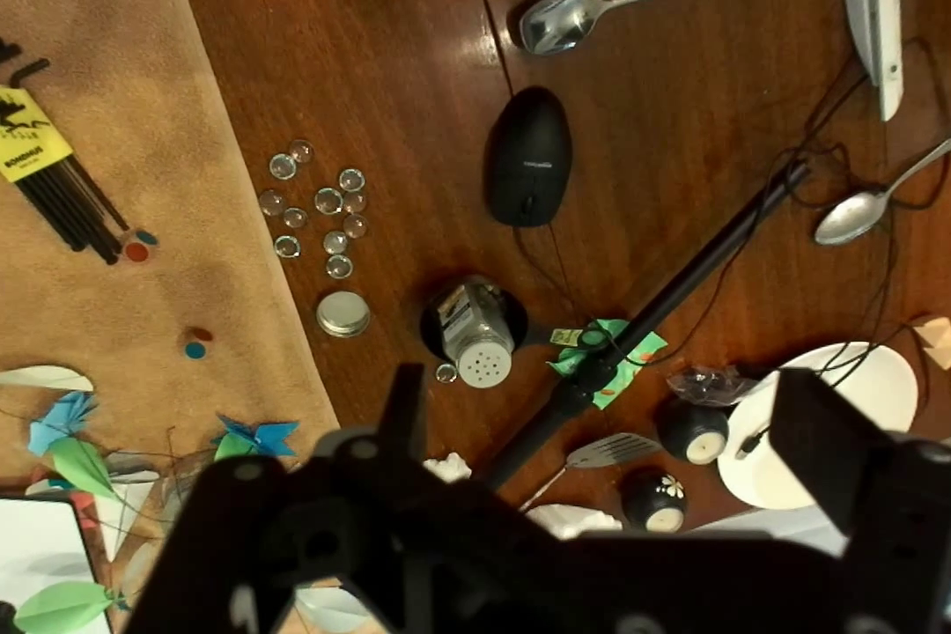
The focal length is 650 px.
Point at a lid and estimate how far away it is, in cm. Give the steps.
Pixel: (342, 314)
Edge pixels: (315, 314), (370, 314)
Apparent span = 370 - 315 = 55 px
Actual span ~ 4.6 cm
Distance from the camera = focal length * actual span / apparent span = 650 * 4.6 / 55 = 54.4 cm
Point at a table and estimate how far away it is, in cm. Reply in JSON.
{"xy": [409, 114], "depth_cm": 48.4}
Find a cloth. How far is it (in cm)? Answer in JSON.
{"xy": [171, 168], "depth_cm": 46.9}
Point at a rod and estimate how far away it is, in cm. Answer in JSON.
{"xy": [655, 309], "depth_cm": 55.9}
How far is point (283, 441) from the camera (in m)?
0.60
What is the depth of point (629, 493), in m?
0.71
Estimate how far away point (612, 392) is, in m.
0.62
